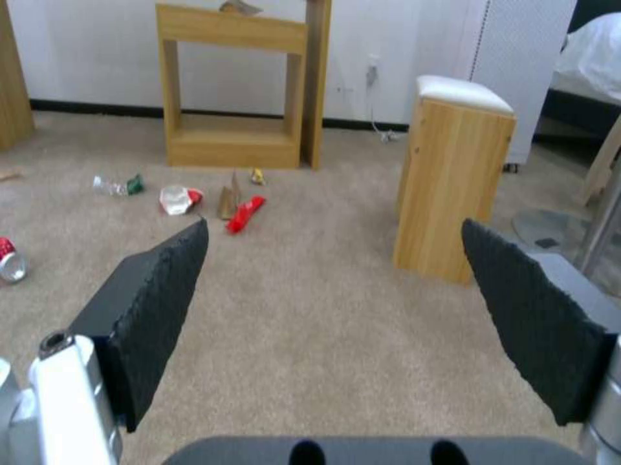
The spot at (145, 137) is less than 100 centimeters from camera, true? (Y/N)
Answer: N
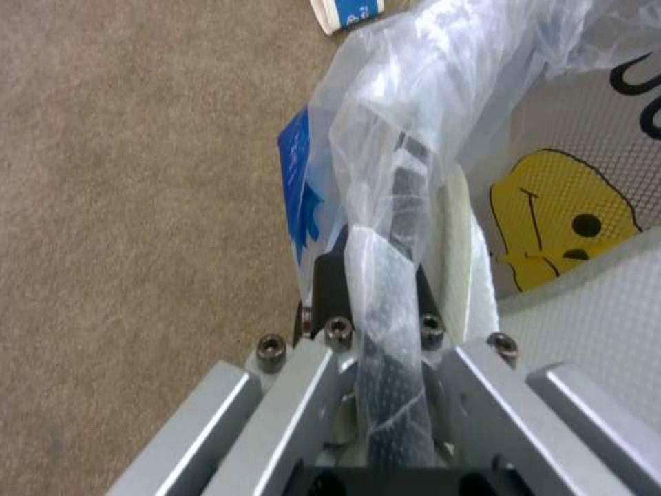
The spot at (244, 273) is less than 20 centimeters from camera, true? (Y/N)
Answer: N
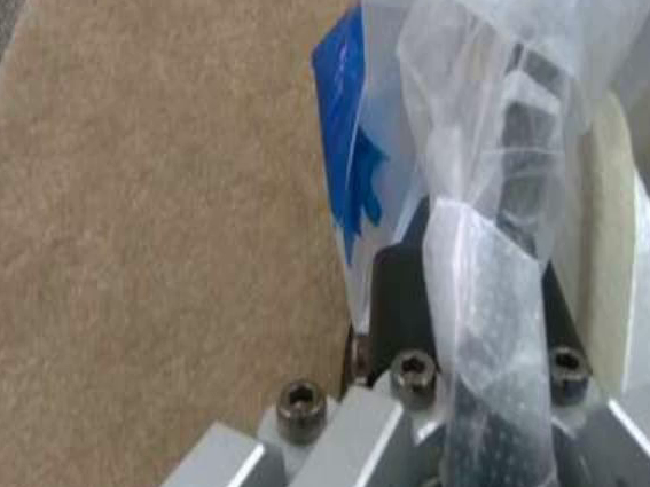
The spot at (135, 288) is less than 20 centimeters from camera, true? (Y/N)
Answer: N
